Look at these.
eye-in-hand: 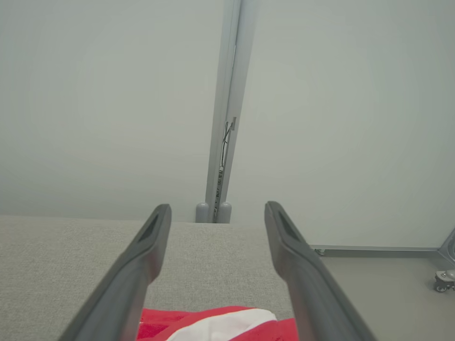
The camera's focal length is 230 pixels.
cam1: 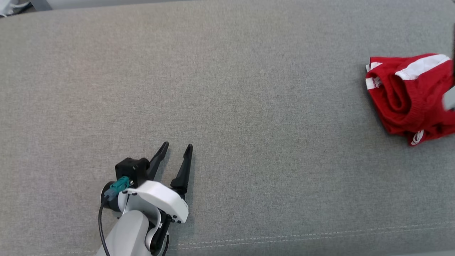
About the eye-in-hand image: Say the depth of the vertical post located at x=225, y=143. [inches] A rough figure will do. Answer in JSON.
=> {"estimate_in": 24}
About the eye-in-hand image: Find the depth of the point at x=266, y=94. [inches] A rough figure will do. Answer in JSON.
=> {"estimate_in": 22}
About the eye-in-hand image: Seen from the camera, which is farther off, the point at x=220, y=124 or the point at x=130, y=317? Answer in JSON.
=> {"estimate": "point at x=220, y=124"}
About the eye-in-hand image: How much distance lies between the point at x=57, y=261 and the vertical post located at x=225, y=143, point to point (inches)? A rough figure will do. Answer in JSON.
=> {"estimate_in": 17}
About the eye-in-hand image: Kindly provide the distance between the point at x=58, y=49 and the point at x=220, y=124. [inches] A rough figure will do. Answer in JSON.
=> {"estimate_in": 16}
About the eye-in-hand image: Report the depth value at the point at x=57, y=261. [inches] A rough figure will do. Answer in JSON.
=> {"estimate_in": 11}
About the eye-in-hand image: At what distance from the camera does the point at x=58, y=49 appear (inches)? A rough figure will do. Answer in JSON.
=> {"estimate_in": 19}
